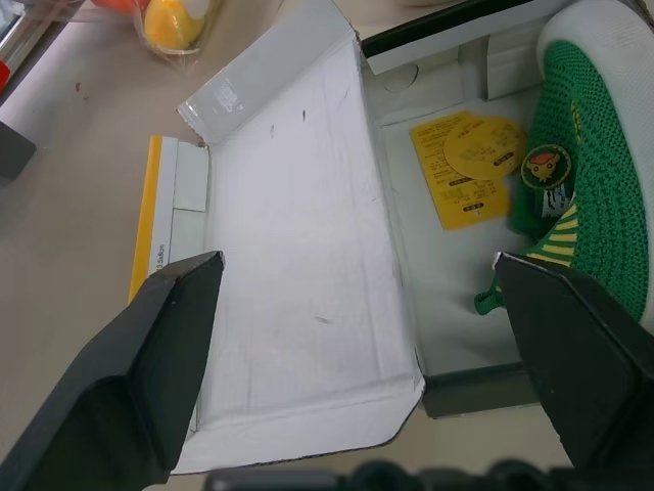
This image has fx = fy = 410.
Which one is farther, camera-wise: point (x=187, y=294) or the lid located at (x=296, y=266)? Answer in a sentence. Comparing how far point (x=187, y=294) and the lid located at (x=296, y=266) are from the camera, the farther is the lid located at (x=296, y=266).
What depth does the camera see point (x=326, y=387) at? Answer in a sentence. From the viewpoint of this photo, point (x=326, y=387) is 15.2cm away.
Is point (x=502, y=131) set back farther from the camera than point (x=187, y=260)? Yes.
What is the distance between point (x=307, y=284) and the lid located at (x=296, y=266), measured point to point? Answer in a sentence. As the crow flies, point (x=307, y=284) to the lid located at (x=296, y=266) is 1.2cm.
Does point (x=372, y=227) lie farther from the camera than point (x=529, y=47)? No.
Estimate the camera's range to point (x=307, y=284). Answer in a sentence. Looking through the camera, point (x=307, y=284) is about 17.5cm away.
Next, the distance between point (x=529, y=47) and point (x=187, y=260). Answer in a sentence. Point (x=529, y=47) and point (x=187, y=260) are 21.5cm apart.
